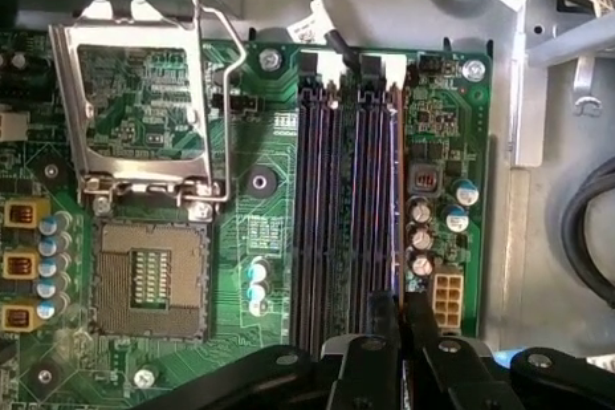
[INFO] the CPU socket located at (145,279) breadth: 40 mm
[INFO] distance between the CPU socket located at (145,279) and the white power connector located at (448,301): 109 mm
